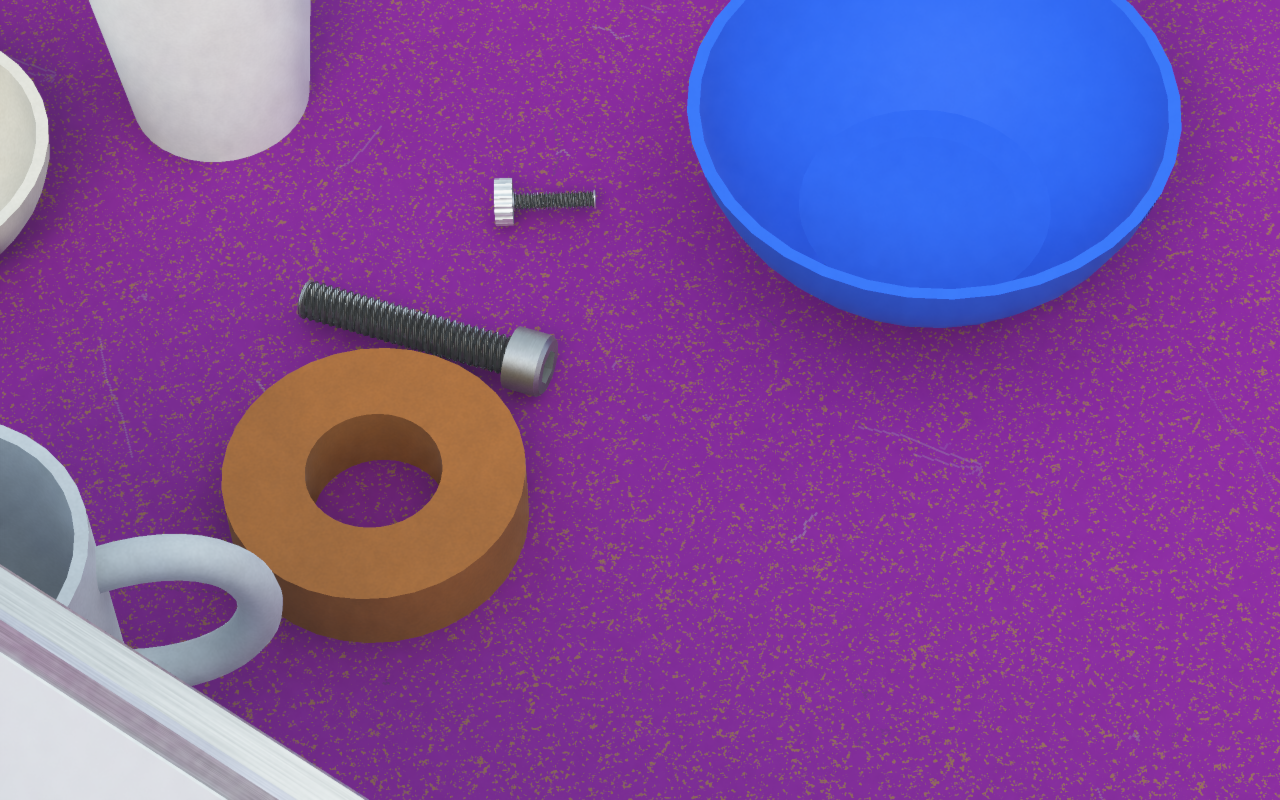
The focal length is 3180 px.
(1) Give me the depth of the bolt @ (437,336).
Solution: about 768 mm
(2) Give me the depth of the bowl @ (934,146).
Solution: about 810 mm
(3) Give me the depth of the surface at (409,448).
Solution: about 754 mm
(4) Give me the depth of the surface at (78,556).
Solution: about 657 mm
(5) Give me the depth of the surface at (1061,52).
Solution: about 802 mm
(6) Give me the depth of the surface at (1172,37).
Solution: about 836 mm
